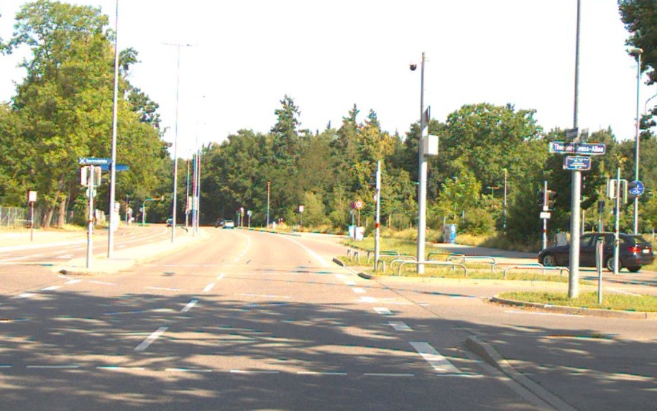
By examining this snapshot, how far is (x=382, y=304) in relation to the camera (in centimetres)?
2183

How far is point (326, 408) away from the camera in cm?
964

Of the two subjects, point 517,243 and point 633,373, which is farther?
point 517,243

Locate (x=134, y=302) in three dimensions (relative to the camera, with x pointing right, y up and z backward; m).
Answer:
(-3.65, -1.73, -21.77)

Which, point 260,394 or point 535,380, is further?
point 535,380

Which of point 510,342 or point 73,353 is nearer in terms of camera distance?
point 73,353

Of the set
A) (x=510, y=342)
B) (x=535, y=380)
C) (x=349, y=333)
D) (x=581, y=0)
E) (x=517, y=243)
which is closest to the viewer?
(x=535, y=380)

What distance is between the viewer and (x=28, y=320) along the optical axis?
1760 centimetres

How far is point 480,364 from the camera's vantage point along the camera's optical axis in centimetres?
1284

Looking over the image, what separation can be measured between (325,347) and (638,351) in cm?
380

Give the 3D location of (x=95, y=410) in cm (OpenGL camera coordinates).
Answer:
(-185, -156, -919)

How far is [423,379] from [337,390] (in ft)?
4.24

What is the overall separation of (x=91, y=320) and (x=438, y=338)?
5.47 m

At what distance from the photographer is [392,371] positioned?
1203cm

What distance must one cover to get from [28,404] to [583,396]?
4.80 m

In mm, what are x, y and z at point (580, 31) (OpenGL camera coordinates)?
(5126, 3357, -23643)

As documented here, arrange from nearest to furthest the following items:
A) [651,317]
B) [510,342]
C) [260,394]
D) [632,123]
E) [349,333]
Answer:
[260,394], [510,342], [349,333], [651,317], [632,123]

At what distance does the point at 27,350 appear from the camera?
531 inches

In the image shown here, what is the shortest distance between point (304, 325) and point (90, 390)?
7.44 metres

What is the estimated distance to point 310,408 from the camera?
9.57 m

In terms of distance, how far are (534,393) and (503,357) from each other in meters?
2.43

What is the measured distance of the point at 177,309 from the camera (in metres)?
19.9

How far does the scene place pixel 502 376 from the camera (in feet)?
38.6
